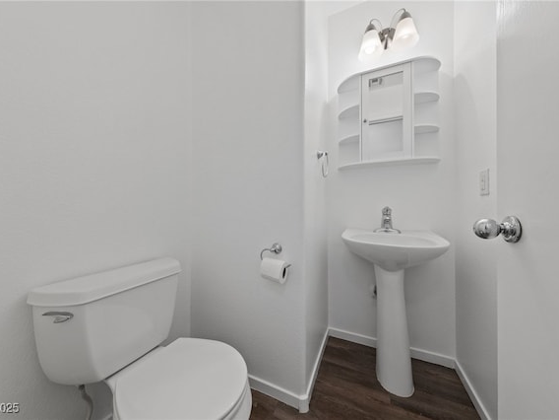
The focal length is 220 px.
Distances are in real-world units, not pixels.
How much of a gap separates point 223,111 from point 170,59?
0.39 metres

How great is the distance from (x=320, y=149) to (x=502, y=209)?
104 centimetres

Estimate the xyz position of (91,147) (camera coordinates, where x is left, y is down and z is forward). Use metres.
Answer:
(0.74, -0.25, 0.86)

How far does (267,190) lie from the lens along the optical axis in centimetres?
111

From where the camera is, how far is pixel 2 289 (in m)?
0.66

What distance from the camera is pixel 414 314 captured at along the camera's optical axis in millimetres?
1420

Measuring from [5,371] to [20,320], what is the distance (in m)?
0.14

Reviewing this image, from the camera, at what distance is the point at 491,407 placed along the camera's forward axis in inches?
37.0

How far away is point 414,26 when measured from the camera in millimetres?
1388

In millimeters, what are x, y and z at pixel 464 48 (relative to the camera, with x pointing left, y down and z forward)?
(-1027, -896, 1220)

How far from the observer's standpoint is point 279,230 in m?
1.09

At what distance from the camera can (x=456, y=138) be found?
1.32 metres

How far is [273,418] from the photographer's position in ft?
3.31

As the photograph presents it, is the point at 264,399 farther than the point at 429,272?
No

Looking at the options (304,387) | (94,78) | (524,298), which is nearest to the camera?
(524,298)

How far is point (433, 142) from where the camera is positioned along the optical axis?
1.37 meters

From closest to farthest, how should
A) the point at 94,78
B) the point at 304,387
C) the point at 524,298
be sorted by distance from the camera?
the point at 524,298 < the point at 94,78 < the point at 304,387

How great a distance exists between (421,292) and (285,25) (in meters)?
1.71

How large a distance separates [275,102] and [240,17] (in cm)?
54

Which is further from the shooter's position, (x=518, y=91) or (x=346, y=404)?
(x=346, y=404)

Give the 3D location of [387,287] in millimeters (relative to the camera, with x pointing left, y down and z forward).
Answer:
(-591, 424, 1200)

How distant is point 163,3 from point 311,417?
2186mm

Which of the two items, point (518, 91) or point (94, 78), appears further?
point (94, 78)
